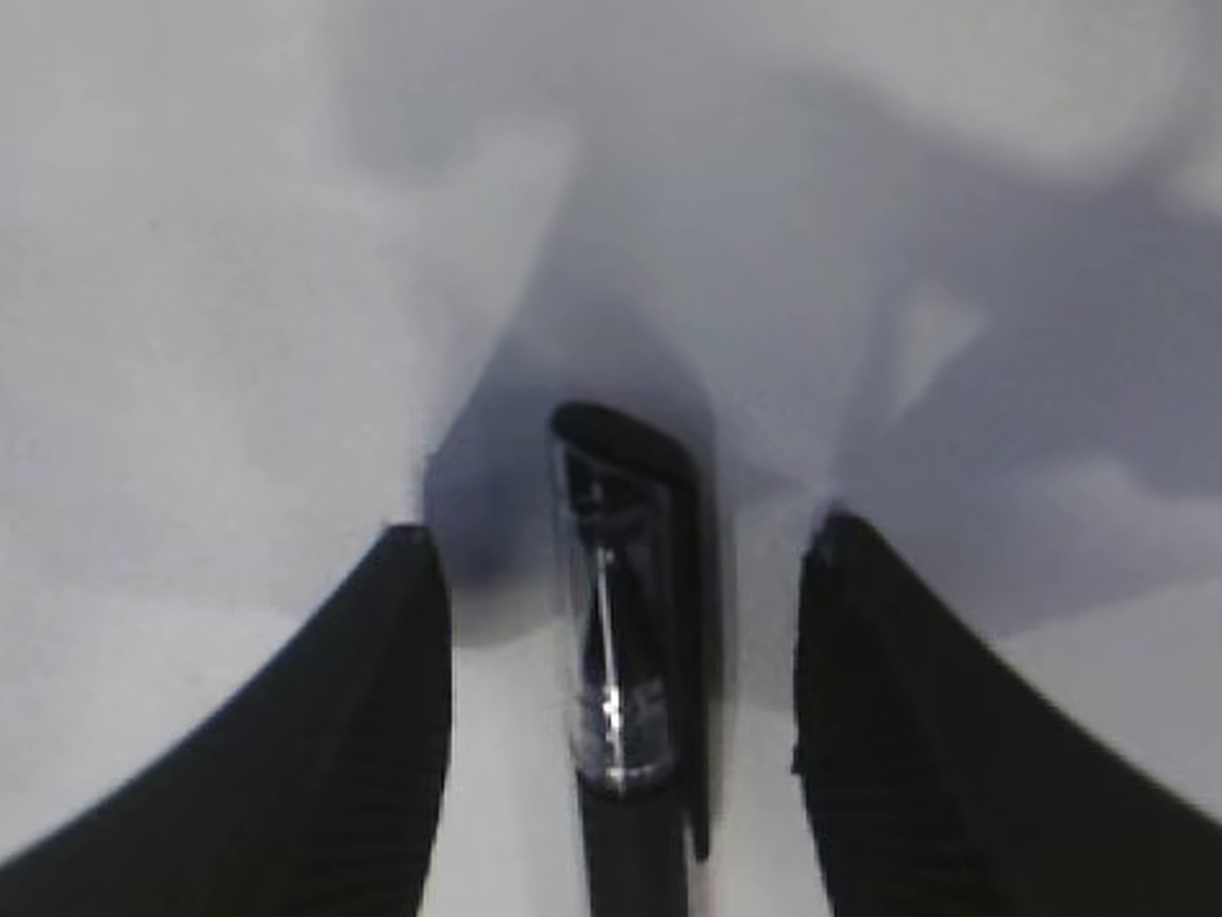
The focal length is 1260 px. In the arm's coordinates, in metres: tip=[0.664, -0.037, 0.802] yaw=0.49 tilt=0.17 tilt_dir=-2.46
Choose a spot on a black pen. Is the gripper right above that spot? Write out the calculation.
Black pen: at (627, 679)
Going straight down, the gripper lands at: (618, 557)
Offset right in the image ≈ 0.002 m
Offset up in the image ≈ -0.008 m
Image right, in the arm's axes = (cos(yaw), sin(yaw)) = (cos(0.49), sin(0.49)) = (0.882, 0.471)
Image up, in the arm's axes = (-sin(yaw), cos(yaw)) = (-0.471, 0.882)
Move = offset right × image right + offset up × image up = 0.002 × (0.882, 0.471) + (-0.008) × (-0.471, 0.882) = (0.006, -0.006) m
Target = tip + move = (0.664, -0.037) + (0.006, -0.006) = (0.670, -0.043) m
Distance to move = √(0.006² + (-0.006)²) = 0.008 m
Lined up (within 0.02 m)? 0.008 < 0.02, so yes
